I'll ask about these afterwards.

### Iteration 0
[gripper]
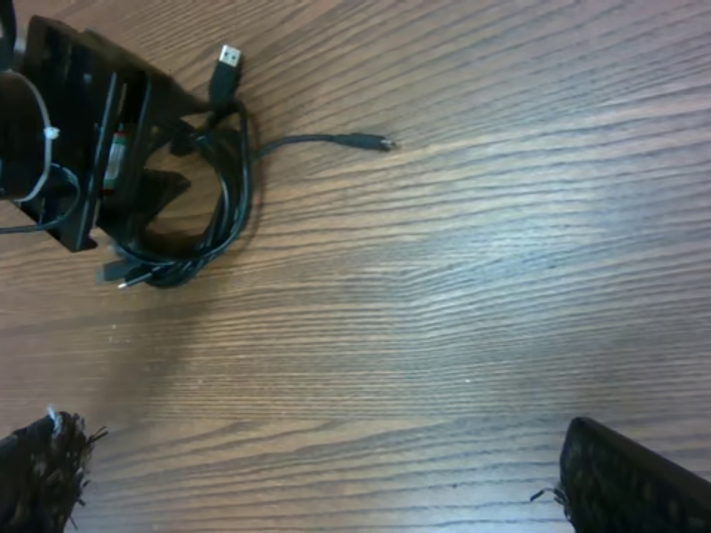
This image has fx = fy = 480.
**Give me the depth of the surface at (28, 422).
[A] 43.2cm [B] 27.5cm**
[A]

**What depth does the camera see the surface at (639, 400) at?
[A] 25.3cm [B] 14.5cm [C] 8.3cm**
[A]


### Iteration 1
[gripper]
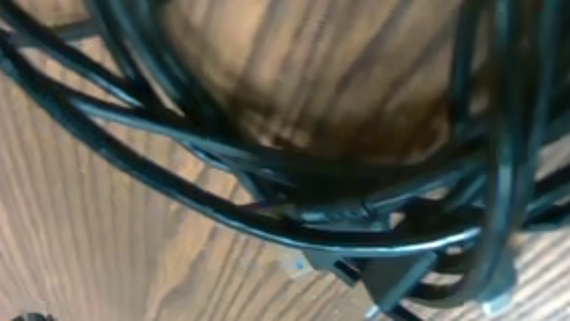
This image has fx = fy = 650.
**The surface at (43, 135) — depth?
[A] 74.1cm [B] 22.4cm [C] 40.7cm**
[B]

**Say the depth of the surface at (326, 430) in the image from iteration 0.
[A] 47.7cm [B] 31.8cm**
[B]

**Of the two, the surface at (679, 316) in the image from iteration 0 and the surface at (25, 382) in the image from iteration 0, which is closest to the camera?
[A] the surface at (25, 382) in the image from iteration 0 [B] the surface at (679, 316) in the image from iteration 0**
[B]

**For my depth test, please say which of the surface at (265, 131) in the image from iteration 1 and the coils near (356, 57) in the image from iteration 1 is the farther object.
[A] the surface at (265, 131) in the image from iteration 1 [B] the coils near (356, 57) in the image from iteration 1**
[A]

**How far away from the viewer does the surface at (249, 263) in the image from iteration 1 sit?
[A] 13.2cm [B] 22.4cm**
[B]

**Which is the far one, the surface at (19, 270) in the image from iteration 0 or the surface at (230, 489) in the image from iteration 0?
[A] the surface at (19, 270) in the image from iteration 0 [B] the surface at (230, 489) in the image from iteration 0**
[A]

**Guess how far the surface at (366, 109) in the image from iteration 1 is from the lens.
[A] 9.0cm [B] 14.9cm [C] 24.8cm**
[B]

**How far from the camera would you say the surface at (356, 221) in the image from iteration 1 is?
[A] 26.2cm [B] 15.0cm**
[B]

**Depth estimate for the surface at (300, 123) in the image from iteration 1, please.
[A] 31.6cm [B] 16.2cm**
[B]

